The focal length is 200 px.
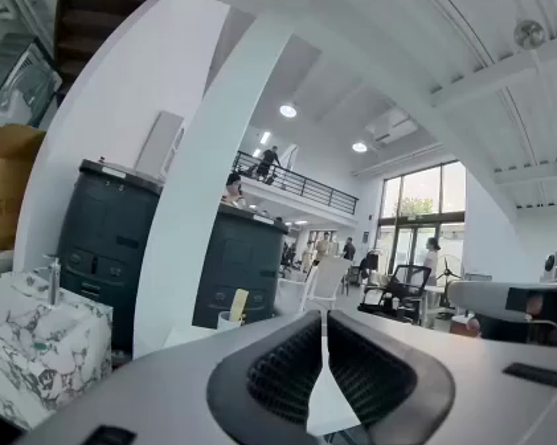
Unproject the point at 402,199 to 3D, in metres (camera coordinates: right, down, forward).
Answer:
(4.037, -0.753, 5.672)

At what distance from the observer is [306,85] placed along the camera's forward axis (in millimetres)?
4818

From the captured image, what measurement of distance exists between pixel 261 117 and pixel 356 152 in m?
3.694

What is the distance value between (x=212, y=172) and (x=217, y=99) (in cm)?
30.7

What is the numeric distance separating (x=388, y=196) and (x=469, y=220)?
3.107m

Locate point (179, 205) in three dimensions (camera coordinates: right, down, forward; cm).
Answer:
(-35.6, -5.6, 70.7)

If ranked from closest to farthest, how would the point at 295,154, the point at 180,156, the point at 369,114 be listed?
the point at 180,156
the point at 369,114
the point at 295,154

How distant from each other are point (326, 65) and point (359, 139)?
2978mm

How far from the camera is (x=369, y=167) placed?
644.4 cm

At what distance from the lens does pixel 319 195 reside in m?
6.855

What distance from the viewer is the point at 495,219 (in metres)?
2.778

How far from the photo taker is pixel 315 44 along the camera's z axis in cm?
113.6

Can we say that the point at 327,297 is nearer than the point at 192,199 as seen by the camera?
No

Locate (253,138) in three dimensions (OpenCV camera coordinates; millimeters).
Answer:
(-896, -2749, 6382)

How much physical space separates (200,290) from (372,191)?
23.269 feet

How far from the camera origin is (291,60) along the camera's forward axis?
4.223 metres

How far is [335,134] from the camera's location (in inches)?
254.69

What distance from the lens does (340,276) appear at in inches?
58.16

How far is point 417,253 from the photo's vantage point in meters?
4.841

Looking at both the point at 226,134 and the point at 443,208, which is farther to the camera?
the point at 443,208

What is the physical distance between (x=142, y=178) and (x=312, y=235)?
22.493 ft

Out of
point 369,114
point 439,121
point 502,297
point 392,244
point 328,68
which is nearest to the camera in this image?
point 502,297
